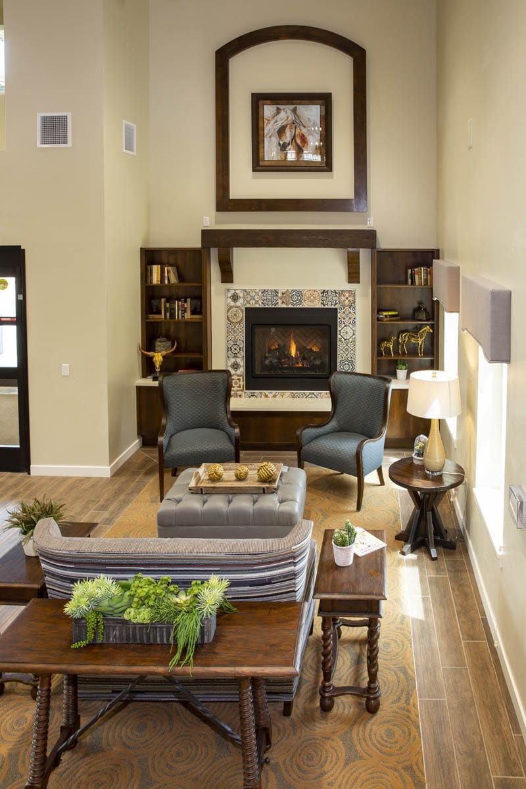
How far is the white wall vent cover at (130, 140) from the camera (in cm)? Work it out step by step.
Endpoints: (129, 122), (129, 154)
True span ≈ 32.5 cm
Apparent span = 154 - 122 = 32 px
Focal length ≈ 810 px
Depth = focal length × true span / apparent span = 810 × 32.5 / 32 = 822.7 cm
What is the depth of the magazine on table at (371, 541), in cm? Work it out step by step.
Endpoints: (354, 543), (386, 543)
True span ≈ 17.1 cm
Apparent span = 386 - 354 = 32 px
Depth = focal length × true span / apparent span = 810 × 17.1 / 32 = 432.8 cm
